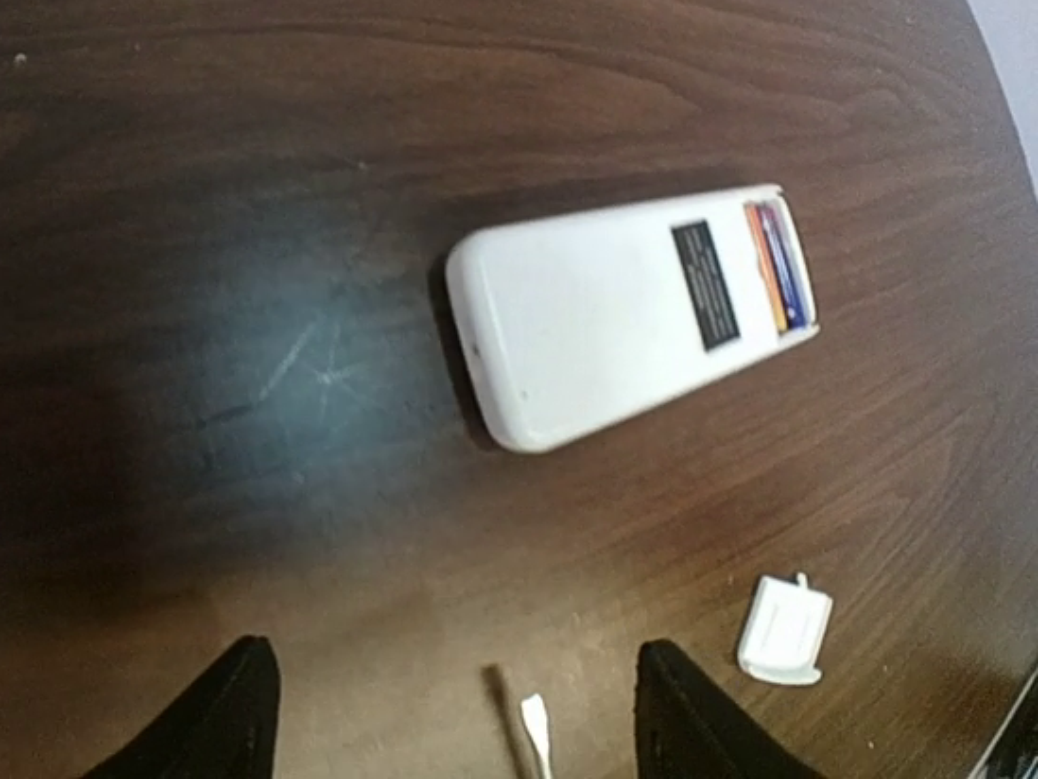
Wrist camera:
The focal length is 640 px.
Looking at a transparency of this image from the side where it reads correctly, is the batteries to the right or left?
right
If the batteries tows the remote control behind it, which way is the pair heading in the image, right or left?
right
